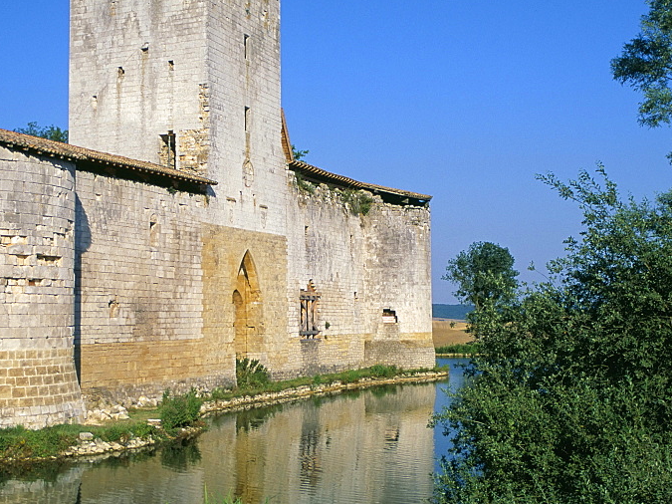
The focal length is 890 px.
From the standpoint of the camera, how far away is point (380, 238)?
106 feet

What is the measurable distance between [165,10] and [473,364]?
15.4 metres

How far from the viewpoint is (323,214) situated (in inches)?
1126

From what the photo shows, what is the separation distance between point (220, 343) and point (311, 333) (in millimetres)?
5794

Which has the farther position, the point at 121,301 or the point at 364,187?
the point at 364,187

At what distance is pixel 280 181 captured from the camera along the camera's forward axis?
2524 centimetres

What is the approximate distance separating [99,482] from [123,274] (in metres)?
7.16

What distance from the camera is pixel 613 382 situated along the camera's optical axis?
28.0 ft

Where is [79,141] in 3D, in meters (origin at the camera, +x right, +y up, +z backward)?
(-6.72, 2.88, -23.20)

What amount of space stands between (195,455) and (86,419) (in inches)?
83.2

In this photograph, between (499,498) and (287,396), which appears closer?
(499,498)

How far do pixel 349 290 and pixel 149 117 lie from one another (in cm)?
1081

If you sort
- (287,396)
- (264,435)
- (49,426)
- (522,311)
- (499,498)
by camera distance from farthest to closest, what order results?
(287,396)
(264,435)
(49,426)
(522,311)
(499,498)

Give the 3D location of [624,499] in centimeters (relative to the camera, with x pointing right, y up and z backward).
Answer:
(217, -186, -670)

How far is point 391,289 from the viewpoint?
32.4 metres

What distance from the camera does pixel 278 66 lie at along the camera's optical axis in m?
25.3

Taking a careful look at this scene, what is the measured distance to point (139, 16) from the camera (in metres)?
22.2

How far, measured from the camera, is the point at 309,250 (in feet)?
89.6

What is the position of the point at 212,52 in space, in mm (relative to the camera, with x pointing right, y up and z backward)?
(-3053, 4936, -21862)

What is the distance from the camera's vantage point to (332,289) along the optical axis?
28.9 metres

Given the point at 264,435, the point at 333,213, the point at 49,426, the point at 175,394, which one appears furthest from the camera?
the point at 333,213

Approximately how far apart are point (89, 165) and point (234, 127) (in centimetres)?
622

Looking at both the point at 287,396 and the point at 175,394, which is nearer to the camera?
the point at 175,394
